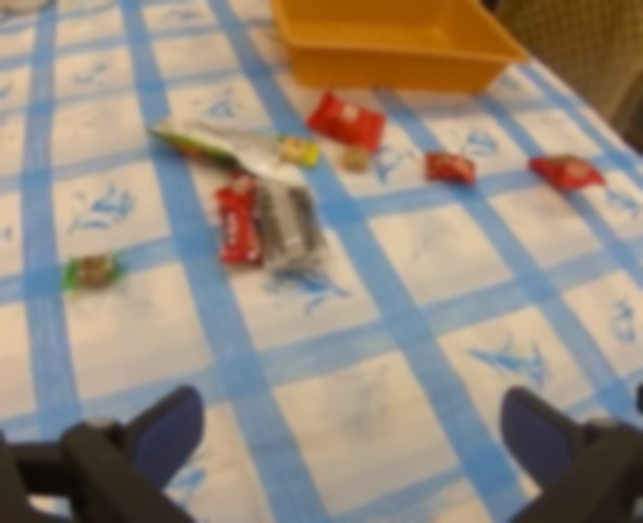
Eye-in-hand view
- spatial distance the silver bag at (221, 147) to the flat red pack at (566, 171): 30.9 cm
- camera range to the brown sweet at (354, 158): 46.2 cm
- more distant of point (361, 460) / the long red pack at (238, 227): the long red pack at (238, 227)
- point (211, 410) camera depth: 31.2 cm
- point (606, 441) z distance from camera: 8.3 cm
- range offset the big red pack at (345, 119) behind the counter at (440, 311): 9.4 cm
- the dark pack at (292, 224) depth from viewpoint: 38.8 cm
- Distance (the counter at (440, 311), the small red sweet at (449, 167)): 14.9 cm
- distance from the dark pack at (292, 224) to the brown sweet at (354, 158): 10.8 cm
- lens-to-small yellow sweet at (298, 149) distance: 46.2 cm
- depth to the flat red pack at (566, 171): 46.4 cm
